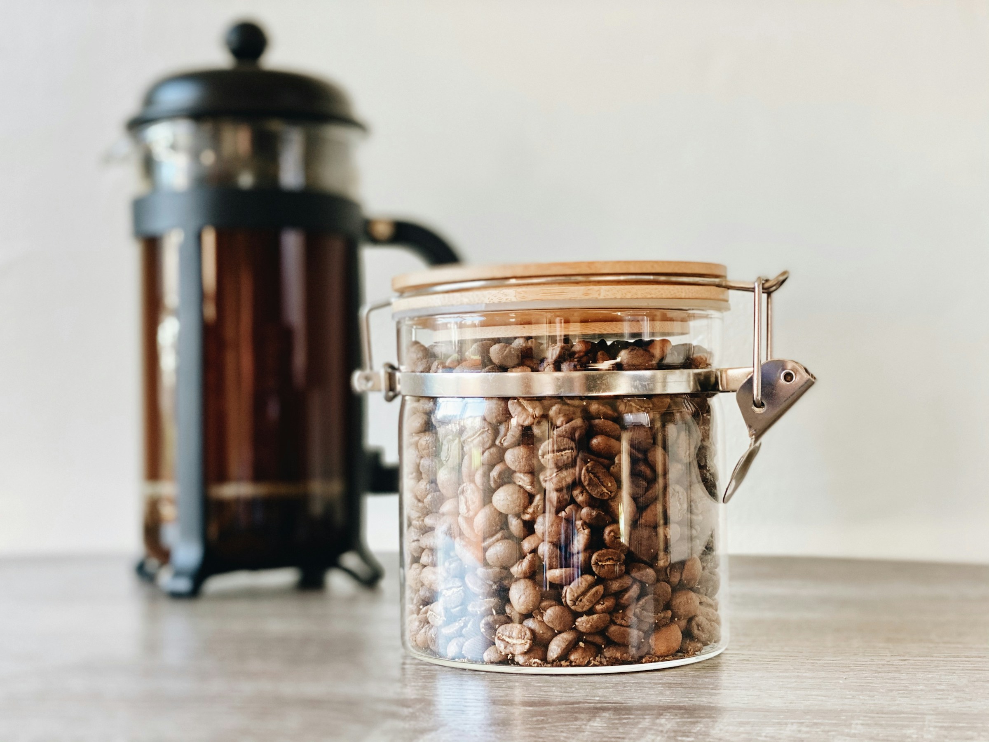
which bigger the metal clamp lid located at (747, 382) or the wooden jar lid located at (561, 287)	metal clamp lid
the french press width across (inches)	5
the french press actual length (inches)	9
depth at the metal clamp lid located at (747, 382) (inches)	19
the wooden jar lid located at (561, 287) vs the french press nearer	wooden jar lid
